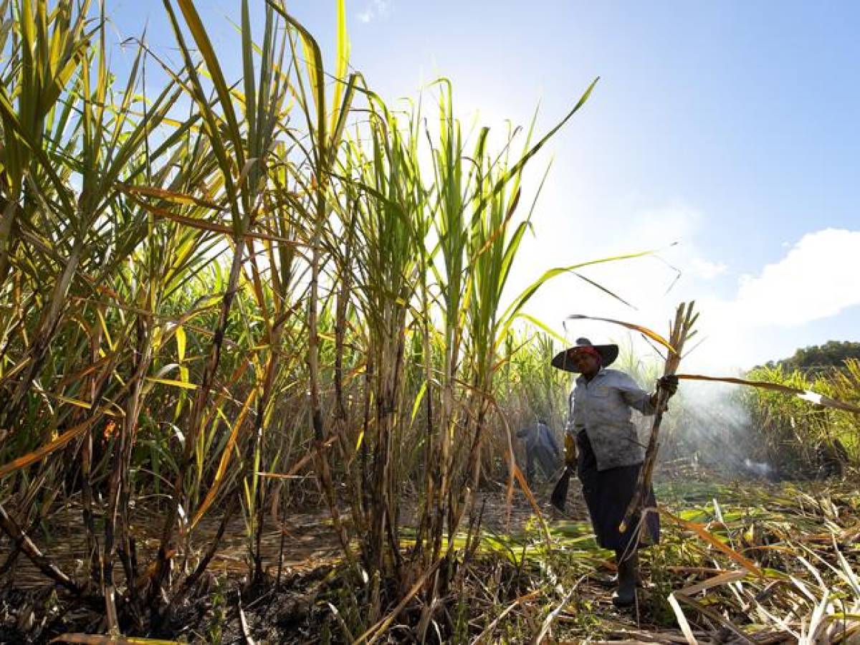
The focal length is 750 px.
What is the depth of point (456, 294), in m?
3.230
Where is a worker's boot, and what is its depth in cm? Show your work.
Pixel: (626, 579)
Edges: (623, 606), (629, 552)
Apparent size = sqrt((629 - 623)^2 + (606 - 552)^2) = 54 px
Real size ≈ 31.4 cm
Depth = focal length * real size / apparent size = 750 * 31.4 / 54 = 436.1 cm
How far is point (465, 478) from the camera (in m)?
3.319
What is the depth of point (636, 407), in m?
5.270
